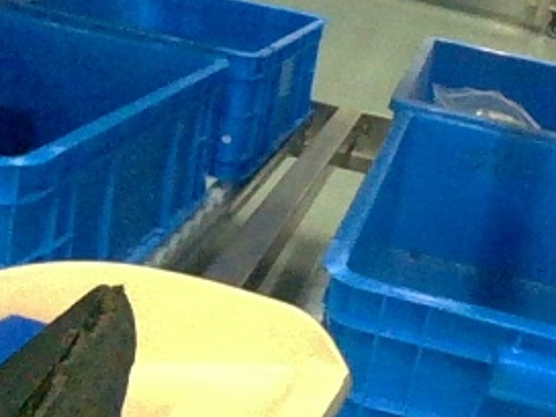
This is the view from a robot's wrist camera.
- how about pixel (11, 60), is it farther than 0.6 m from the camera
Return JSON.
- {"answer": true}
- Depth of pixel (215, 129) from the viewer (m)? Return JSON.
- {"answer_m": 0.967}
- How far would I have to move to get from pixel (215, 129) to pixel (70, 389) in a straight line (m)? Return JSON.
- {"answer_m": 0.888}
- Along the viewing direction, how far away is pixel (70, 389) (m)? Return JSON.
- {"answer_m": 0.087}
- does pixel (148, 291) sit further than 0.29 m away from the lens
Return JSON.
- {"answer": true}
